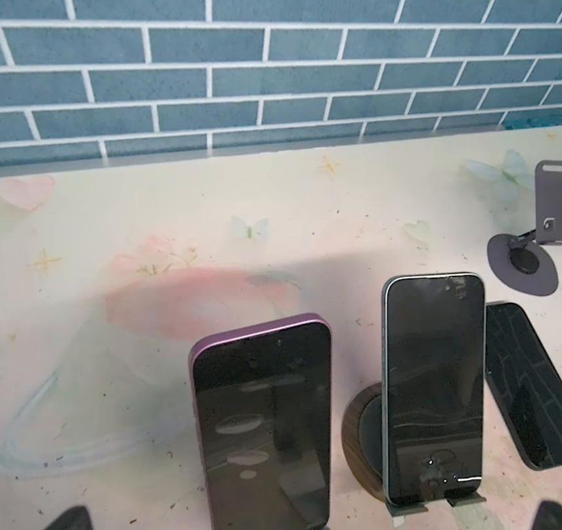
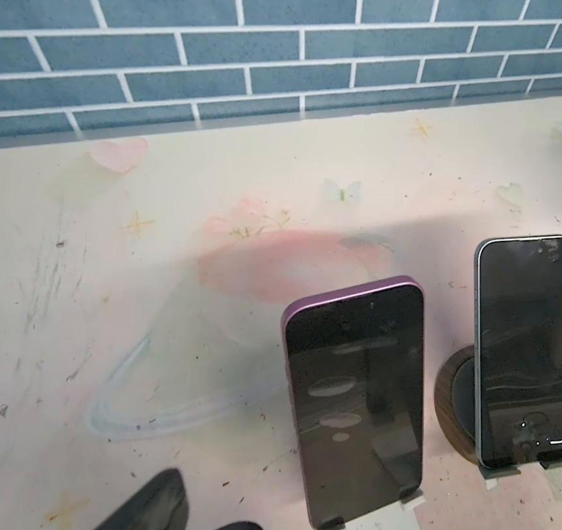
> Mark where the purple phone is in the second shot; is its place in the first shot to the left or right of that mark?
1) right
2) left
2) left
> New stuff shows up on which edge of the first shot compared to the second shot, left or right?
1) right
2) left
1) right
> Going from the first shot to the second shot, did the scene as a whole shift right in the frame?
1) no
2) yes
2) yes
